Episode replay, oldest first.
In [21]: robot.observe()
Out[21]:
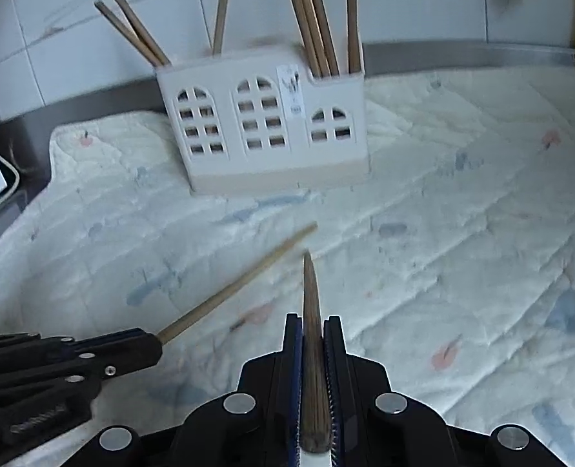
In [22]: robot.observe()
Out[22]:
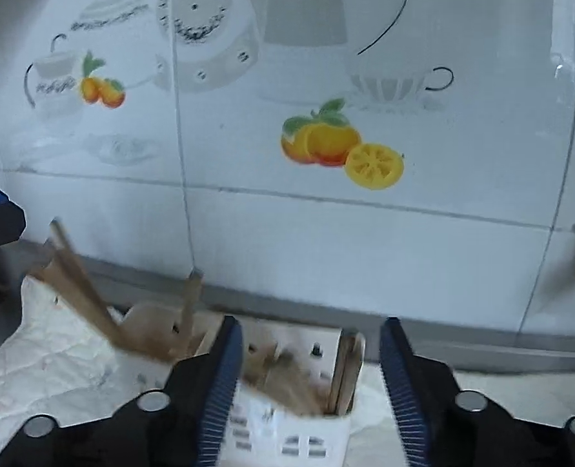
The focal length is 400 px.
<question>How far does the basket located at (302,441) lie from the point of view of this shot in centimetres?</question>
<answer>28.1</answer>
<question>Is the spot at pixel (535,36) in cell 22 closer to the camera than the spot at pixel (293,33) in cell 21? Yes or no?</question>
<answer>Yes.</answer>
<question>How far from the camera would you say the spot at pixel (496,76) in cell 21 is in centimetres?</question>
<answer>35.7</answer>
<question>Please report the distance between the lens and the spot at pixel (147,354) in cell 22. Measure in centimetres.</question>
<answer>27.6</answer>
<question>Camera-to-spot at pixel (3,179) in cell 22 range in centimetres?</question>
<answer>46.5</answer>
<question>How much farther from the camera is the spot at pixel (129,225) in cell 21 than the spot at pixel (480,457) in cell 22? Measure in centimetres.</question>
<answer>32.7</answer>
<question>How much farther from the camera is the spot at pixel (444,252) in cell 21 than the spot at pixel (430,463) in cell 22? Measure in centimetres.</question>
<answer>21.1</answer>
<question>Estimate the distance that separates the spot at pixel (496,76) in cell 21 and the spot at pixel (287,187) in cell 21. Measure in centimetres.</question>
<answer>25.4</answer>
